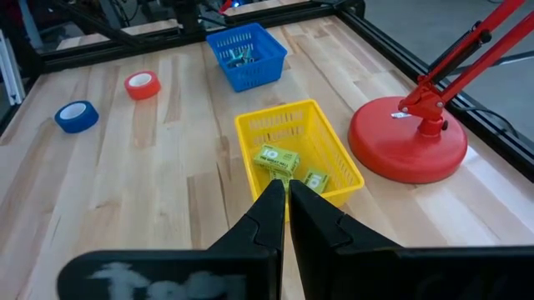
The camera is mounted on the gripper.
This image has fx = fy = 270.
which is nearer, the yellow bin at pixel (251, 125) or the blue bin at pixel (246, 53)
The yellow bin
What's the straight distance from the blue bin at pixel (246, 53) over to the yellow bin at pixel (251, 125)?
25.7 cm
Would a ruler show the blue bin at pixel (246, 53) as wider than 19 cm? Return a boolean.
False
